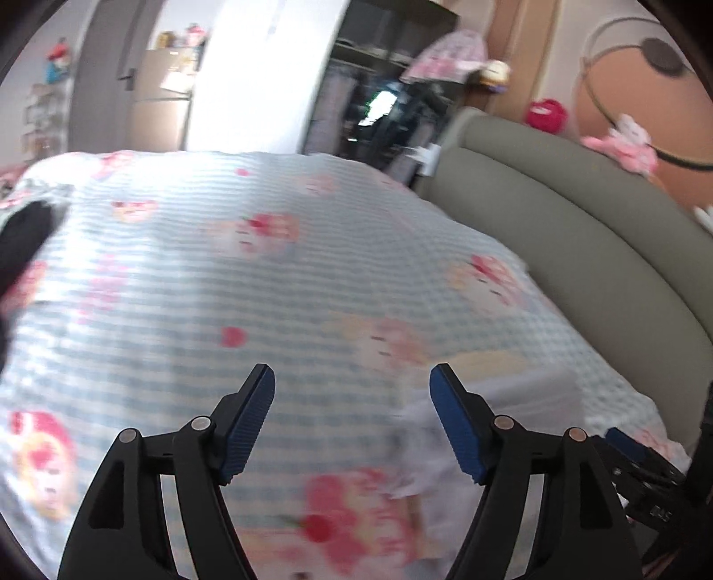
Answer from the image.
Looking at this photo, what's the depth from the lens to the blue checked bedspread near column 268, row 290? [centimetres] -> 44.0 centimetres.
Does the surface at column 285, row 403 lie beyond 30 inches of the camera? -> No.
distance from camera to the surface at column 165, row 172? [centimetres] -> 63.5 centimetres.
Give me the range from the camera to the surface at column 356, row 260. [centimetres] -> 57.5 centimetres.
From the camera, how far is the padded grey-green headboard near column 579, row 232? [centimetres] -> 58.1 centimetres.
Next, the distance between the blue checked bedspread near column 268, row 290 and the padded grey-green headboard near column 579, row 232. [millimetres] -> 844 millimetres.
